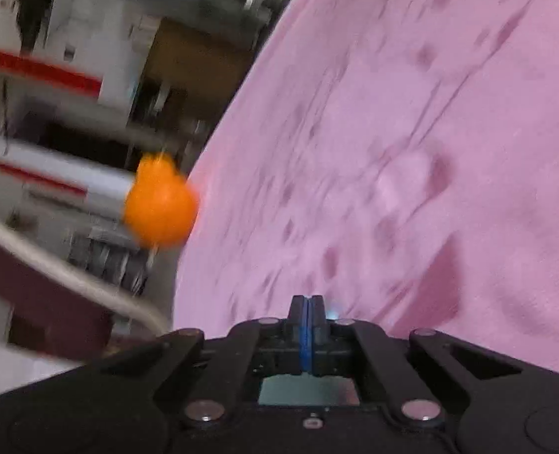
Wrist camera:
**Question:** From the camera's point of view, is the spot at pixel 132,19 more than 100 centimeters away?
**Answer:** Yes

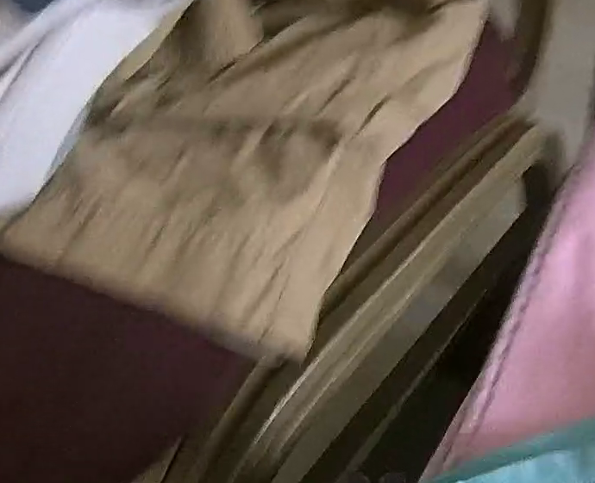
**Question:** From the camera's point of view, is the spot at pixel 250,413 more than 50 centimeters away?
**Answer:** No

